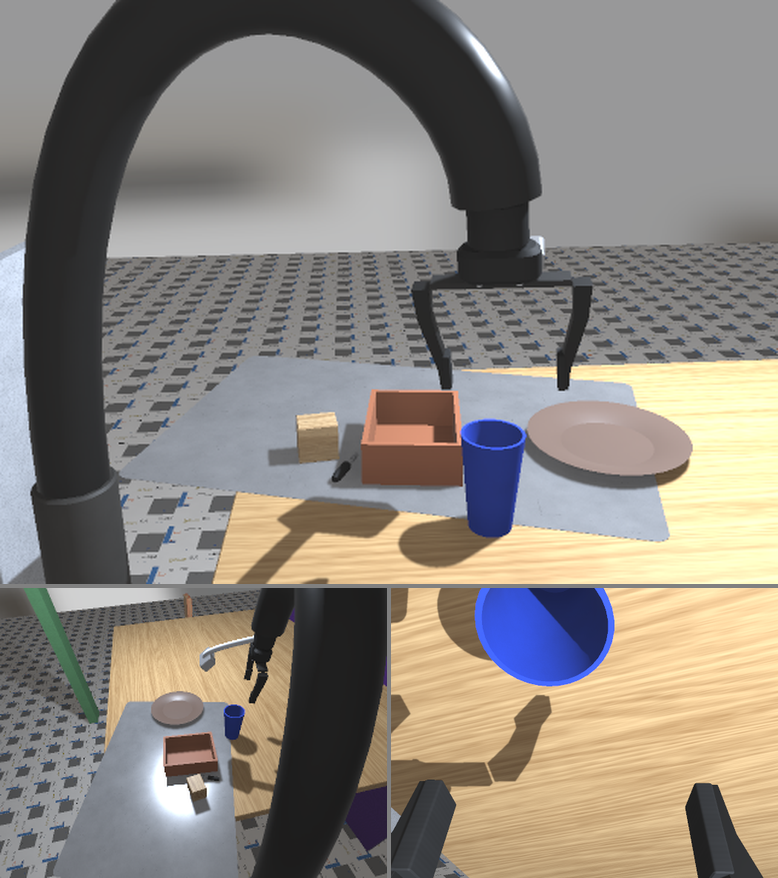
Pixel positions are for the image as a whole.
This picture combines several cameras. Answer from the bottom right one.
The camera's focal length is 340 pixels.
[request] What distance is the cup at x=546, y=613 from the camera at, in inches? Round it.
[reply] 9 inches.
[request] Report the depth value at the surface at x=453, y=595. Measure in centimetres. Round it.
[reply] 26 centimetres.
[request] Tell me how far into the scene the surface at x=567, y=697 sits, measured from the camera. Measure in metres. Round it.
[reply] 0.32 metres.
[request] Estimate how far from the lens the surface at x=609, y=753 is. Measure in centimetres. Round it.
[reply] 37 centimetres.
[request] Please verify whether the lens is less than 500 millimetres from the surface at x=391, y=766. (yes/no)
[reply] Yes.
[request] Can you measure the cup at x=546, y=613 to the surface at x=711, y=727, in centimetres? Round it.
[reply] 21 centimetres.
